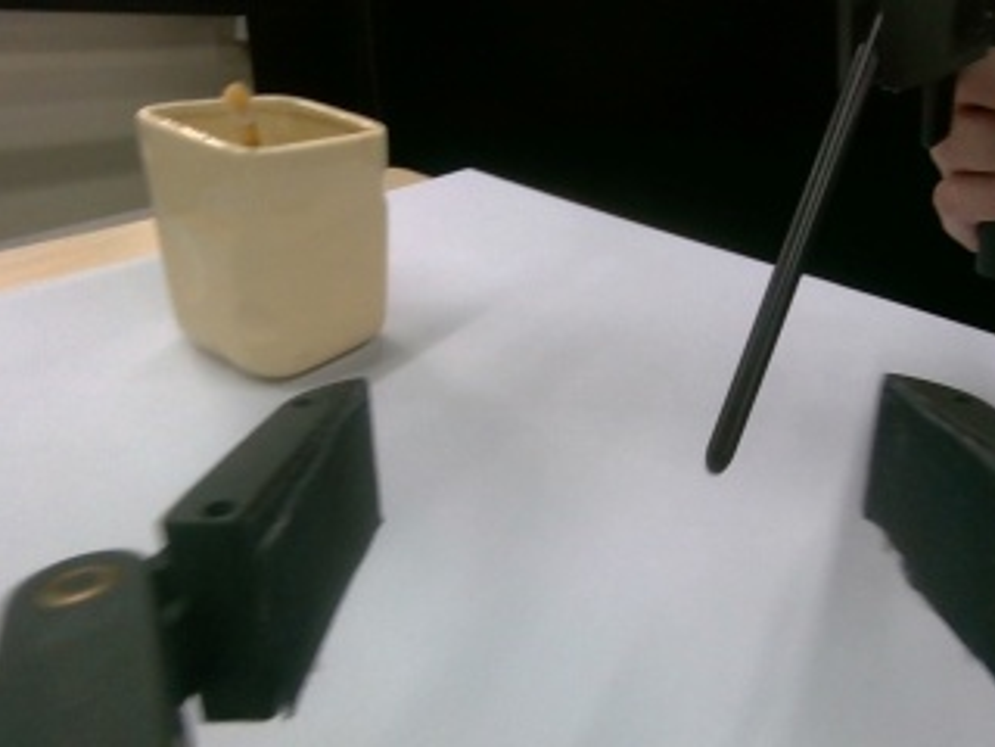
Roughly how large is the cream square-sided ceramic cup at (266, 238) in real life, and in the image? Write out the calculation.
True size ≈ 13.8 cm
Edges: (260, 97), (273, 374)
Apparent size = √((273 − 260)² + (374 − 97)²) = 277 px
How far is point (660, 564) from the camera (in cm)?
25.2
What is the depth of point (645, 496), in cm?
28.4
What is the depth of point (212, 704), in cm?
6.4
